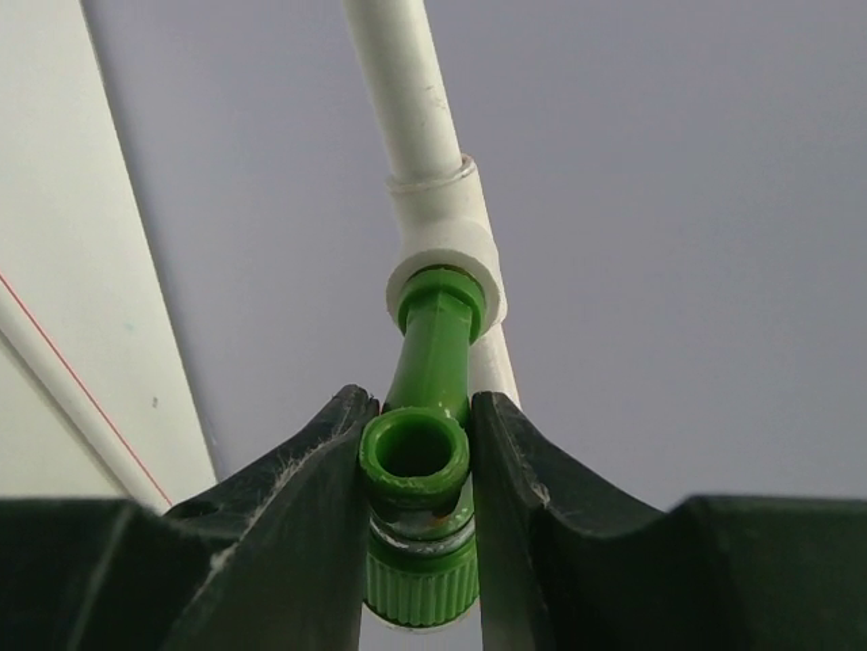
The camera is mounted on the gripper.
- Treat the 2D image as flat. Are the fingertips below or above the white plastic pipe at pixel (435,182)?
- The fingertips appear below the white plastic pipe at pixel (435,182) in the 2D image.
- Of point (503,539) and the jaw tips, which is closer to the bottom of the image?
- Point (503,539) is nearer the bottom of the image than the jaw tips.
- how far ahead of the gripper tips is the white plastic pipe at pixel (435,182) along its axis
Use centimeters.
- Still 8.0 centimeters.
